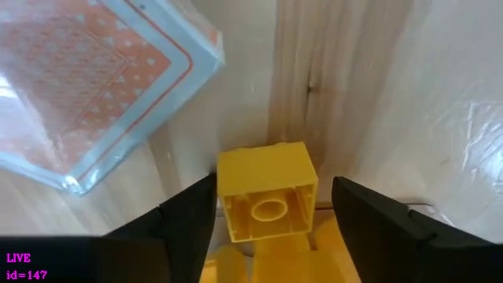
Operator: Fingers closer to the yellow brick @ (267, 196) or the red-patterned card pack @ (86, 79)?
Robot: Looks like the yellow brick.
